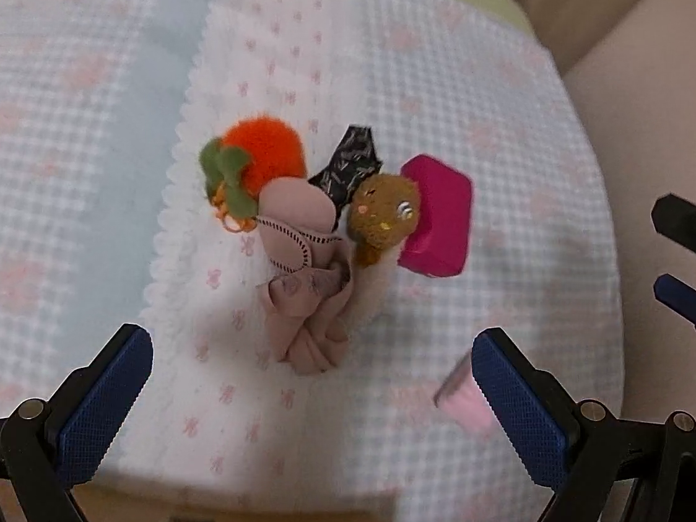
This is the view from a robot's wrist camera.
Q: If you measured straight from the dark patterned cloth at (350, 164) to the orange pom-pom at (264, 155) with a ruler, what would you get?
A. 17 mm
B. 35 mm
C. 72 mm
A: C
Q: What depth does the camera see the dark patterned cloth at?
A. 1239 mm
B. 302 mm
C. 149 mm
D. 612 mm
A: B
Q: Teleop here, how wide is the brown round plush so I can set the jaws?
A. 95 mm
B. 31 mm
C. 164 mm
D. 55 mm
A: D
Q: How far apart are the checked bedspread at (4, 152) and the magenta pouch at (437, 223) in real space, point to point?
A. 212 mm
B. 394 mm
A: B
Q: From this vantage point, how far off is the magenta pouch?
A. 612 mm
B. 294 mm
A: B
